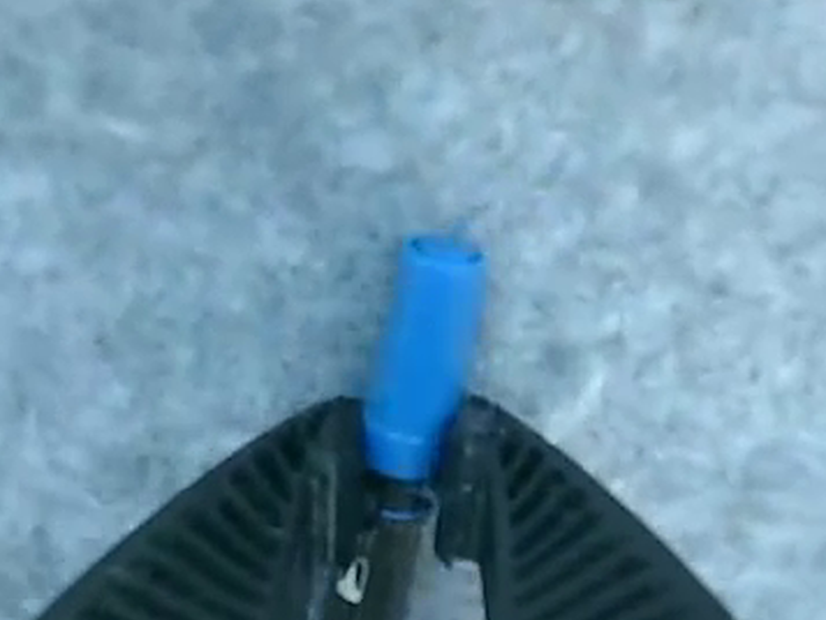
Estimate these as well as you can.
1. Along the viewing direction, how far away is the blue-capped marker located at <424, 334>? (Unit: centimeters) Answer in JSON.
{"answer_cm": 11.0}
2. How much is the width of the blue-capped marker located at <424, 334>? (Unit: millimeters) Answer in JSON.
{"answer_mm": 10}
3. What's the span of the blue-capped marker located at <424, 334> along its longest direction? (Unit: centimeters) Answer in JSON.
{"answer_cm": 2.7}
